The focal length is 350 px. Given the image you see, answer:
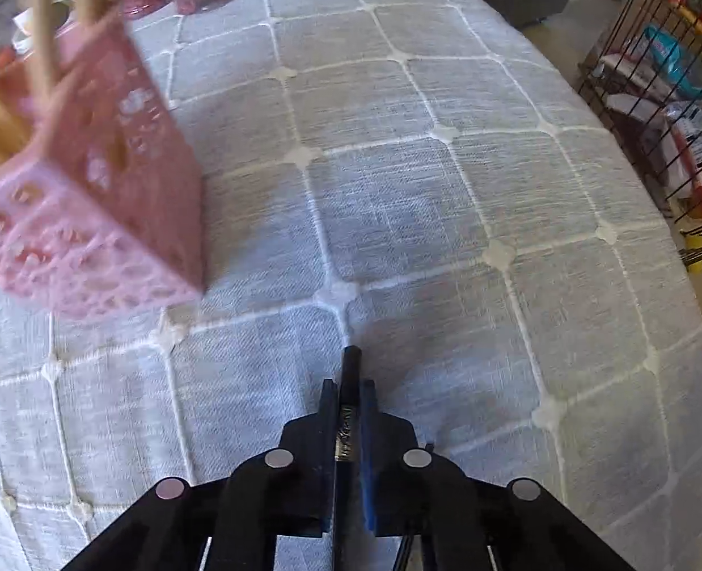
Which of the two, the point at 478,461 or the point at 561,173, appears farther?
the point at 561,173

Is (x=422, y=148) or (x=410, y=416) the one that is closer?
(x=410, y=416)

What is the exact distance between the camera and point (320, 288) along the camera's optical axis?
13.9 cm

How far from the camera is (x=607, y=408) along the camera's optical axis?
0.121 metres

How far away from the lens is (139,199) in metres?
0.087

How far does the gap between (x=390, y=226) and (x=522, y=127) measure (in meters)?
0.108

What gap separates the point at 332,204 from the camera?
0.497 ft

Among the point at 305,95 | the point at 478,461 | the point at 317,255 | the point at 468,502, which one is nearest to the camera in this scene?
the point at 468,502

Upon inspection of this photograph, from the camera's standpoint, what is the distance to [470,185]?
0.512ft

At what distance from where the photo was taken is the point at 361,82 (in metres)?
0.178

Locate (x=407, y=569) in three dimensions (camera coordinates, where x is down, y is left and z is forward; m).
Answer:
(0.110, -0.022, 0.101)

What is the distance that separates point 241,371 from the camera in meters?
0.128

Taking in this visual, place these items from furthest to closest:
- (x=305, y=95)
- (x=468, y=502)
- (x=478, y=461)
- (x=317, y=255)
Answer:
(x=305, y=95) > (x=317, y=255) > (x=478, y=461) > (x=468, y=502)

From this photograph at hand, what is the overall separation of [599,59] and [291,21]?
0.421m

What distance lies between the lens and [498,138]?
166mm

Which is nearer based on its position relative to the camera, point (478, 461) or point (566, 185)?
point (478, 461)

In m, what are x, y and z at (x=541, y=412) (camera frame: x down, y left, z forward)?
(0.051, -0.079, 0.122)

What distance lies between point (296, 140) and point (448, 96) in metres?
0.092

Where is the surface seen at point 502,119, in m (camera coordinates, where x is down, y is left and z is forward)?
(-0.096, -0.086, 0.171)

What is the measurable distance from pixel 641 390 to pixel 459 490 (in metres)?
0.133

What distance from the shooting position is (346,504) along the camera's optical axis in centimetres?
11.1

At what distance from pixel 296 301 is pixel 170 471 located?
3.51 inches

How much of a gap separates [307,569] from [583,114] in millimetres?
299
